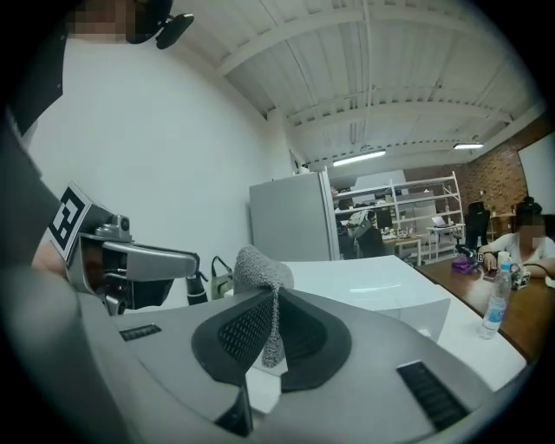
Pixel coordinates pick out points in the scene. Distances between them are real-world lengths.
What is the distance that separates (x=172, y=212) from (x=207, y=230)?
23.5 centimetres

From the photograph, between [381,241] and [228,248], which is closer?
[228,248]

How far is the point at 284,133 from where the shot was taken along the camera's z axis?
1.62 m

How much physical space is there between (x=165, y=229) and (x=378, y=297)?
0.81 meters

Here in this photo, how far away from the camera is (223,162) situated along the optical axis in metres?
0.93

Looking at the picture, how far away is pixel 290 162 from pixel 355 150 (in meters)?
2.69

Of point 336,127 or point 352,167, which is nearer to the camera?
point 336,127

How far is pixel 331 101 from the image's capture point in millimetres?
1576

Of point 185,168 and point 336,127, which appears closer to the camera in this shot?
point 185,168

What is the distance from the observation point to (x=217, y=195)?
84.8cm

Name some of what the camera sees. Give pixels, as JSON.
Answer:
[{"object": "cloth", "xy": [260, 269]}, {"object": "microwave", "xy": [373, 286]}]

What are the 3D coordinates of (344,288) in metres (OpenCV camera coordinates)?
(0.161, 0.162, 0.262)

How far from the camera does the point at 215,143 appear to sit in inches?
34.16

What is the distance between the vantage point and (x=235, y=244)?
0.93m

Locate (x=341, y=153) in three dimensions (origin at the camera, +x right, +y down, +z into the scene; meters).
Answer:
(1.827, -1.802, 3.188)

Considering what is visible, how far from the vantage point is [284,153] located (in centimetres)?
161.7

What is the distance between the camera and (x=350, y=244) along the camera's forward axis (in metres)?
2.08

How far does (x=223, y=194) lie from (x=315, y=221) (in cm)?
66.0
